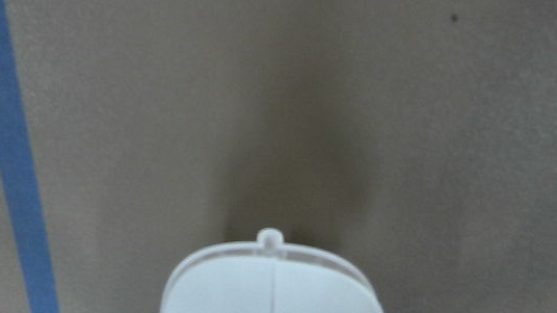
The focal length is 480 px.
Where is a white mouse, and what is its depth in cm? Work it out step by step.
Pixel: (266, 305)
Edges: (162, 301), (377, 301)
Size in the image = 377 - 162 = 215 px
Physical size ≈ 5.4 cm
Depth = focal length · physical size / size in the image = 480 · 5.4 / 215 = 12.1 cm
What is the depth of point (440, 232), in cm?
13.6
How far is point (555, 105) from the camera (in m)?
0.113
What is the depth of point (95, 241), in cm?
14.8
